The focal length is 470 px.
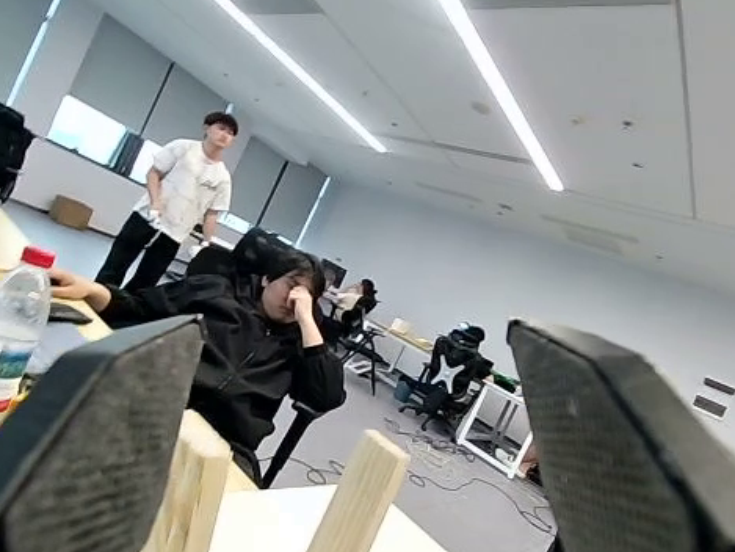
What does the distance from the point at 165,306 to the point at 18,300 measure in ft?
2.902

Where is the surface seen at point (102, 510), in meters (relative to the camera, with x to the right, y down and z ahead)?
(-0.034, 0.030, 0.059)

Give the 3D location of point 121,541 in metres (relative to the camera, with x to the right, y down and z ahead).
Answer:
(-0.034, 0.036, 0.063)

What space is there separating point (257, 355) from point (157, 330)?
1.324 m

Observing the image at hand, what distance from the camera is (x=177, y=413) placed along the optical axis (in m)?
0.084

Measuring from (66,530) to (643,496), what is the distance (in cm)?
6.7

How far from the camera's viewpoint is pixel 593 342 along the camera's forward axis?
0.075m

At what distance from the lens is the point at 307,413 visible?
134.7 cm

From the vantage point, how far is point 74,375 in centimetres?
6.1

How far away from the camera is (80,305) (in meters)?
1.115

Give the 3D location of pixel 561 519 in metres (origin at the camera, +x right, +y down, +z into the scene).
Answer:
(0.031, 0.039, 0.076)

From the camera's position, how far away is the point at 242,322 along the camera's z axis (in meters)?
1.391

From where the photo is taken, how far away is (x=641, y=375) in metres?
0.066

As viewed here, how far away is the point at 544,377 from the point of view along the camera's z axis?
8.1 cm

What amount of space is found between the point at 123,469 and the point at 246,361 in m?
1.319

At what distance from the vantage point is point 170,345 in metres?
0.080
